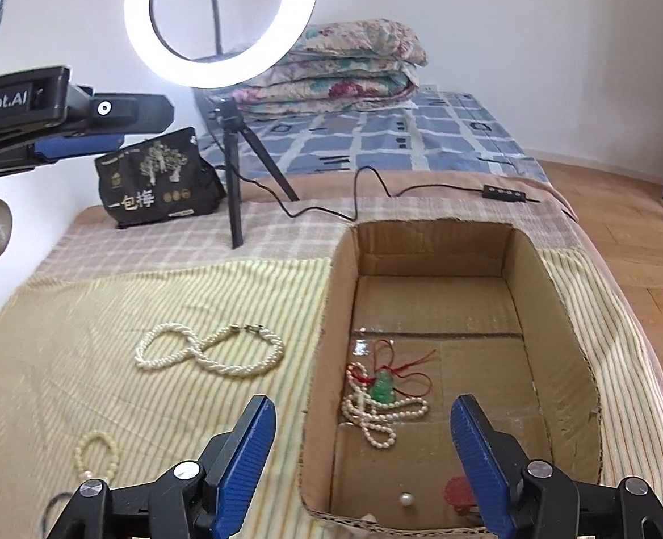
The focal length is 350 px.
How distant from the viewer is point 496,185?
526 millimetres

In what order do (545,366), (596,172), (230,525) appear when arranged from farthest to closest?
(596,172) > (545,366) > (230,525)

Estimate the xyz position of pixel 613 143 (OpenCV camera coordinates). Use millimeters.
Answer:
(1410, -712, 1280)

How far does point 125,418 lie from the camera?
0.849 ft

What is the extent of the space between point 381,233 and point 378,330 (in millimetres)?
95

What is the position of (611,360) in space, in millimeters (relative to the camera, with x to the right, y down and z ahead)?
(250, 75, 232)

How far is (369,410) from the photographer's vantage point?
23.8 cm

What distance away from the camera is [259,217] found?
1.672ft

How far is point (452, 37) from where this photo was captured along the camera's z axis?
123.4 centimetres

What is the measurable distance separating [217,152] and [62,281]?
1.875 feet

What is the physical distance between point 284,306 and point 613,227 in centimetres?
125.1

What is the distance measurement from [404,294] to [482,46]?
1489mm

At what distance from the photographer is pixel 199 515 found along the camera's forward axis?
2.38 inches

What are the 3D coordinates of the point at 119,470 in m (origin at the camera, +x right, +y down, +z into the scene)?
(-0.184, 0.159, 0.218)

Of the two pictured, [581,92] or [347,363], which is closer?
[347,363]

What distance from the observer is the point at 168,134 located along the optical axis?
19.23 inches

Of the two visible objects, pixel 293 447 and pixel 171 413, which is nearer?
pixel 293 447

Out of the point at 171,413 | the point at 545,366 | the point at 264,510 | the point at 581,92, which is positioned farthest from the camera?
the point at 581,92

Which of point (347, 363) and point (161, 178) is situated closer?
point (347, 363)

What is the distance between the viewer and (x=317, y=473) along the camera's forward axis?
175 millimetres

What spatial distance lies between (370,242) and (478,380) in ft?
0.543

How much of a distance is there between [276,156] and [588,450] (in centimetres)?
78.4

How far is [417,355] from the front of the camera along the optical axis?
273 mm
